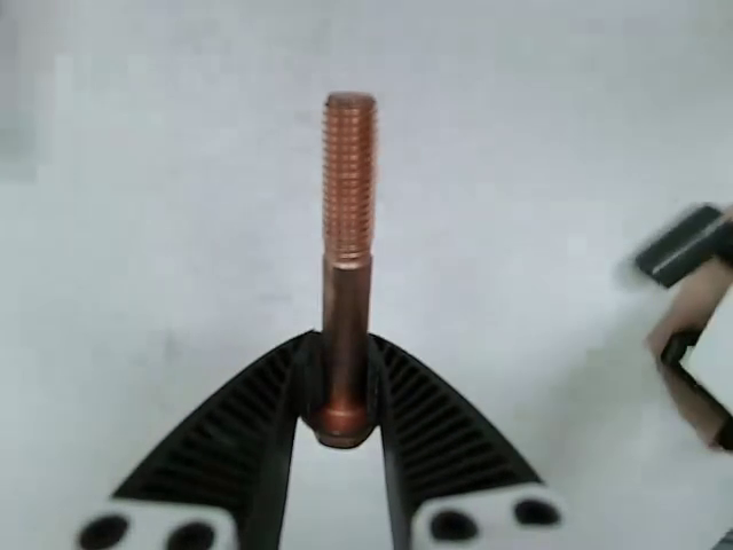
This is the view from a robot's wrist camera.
the surface at (x=235, y=210)/the surface at (x=44, y=413) farther from lens = the surface at (x=44, y=413)
the surface at (x=459, y=390) range from camera = 24.2 centimeters
real distance the surface at (x=175, y=125) to the surface at (x=459, y=390) = 16.6 centimeters
farther of the surface at (x=504, y=171) and the surface at (x=470, y=458) = the surface at (x=504, y=171)
depth at the surface at (x=558, y=444) = 25.4 centimeters
